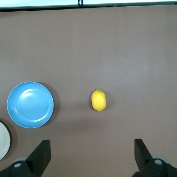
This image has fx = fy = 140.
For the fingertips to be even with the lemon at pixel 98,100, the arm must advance 0.398 metres.
